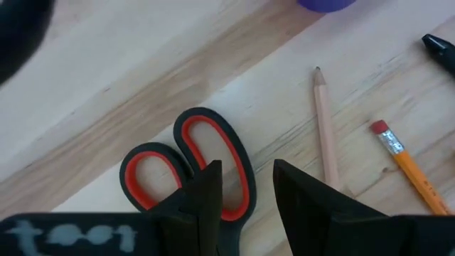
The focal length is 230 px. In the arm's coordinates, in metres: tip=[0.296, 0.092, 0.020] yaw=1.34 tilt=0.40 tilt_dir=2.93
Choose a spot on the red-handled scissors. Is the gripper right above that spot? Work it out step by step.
Red-handled scissors: pixel (240, 158)
Going straight down, the gripper lands at: (247, 165)
Error right in the image ≈ -0.003 m
Error up in the image ≈ 0.004 m
Image right, in the arm's axes = (cos(yaw), sin(yaw)) = (cos(1.34), sin(1.34)) = (0.229, 0.973)
Image up, in the arm's axes = (-sin(yaw), cos(yaw)) = (-0.973, 0.229)
Move = error right × image right + error up × image up = -0.003 × (0.229, 0.973) + 0.004 × (-0.973, 0.229) = (-0.005, -0.002) m
Goal = tip + move = (0.296, 0.092) + (-0.005, -0.002) = (0.291, 0.090) m
Length of the move = √((-0.005)² + (-0.002)²) = 0.005 m
Lined up (within 0.02 m)? 0.005 < 0.02, so yes
